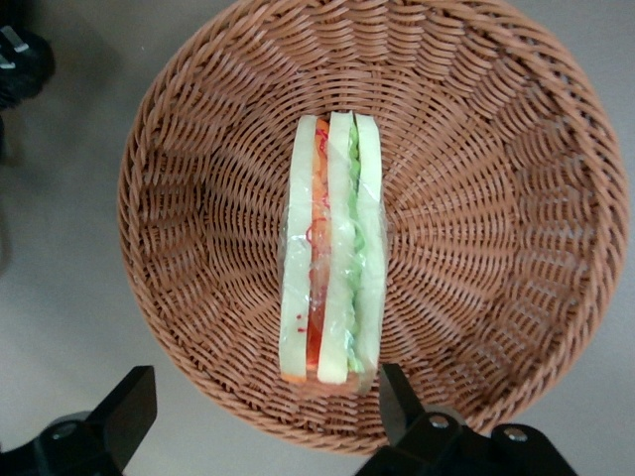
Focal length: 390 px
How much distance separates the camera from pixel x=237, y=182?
about 26.9 cm
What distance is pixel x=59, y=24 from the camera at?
about 26.8 cm
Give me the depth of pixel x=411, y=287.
about 27.0 cm
